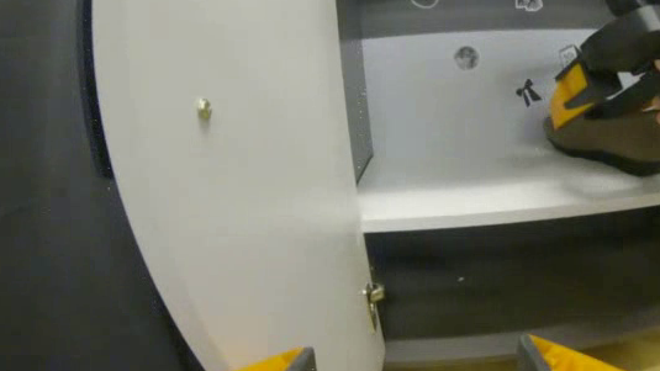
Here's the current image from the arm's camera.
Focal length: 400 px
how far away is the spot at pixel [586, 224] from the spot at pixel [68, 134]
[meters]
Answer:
1.080 m
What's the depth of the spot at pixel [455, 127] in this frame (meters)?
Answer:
0.621 m
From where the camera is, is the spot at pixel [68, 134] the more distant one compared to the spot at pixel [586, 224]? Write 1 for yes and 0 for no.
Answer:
1
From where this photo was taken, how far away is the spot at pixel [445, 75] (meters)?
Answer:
0.598 m
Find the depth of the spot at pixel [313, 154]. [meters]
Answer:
0.262 m
